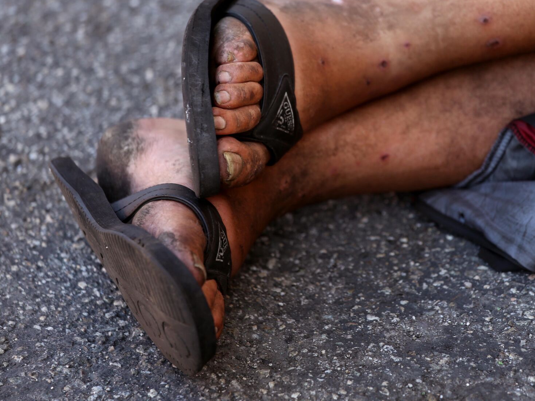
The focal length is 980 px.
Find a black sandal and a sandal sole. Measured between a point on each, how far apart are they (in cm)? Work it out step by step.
Black sandal: pixel (202, 80), depth ≈ 60.3 cm
Sandal sole: pixel (142, 274), depth ≈ 56.1 cm
Difference across the image ≈ 11.8 cm
Depth difference = 60.3 - 56.1 = 4.2 cm
Straight-line distance = √(difference across the image² + depth difference²) = √(11.8² + 4.2²) = 12.5 cm
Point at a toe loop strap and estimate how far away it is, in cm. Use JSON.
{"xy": [272, 81], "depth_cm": 63.5}
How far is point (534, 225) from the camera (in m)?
0.676
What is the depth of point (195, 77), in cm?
60.2
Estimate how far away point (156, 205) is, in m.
0.607
